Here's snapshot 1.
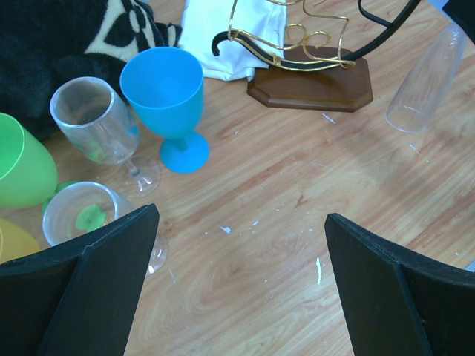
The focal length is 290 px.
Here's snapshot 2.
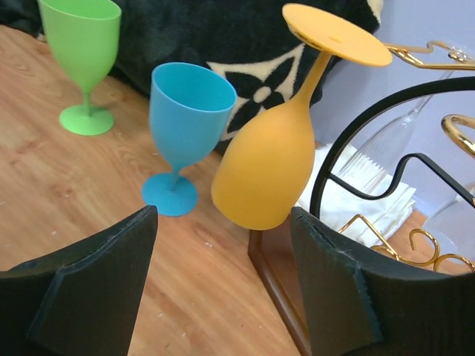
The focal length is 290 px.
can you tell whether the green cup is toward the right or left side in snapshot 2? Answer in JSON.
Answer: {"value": "left"}
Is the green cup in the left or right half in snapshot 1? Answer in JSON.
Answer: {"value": "left"}
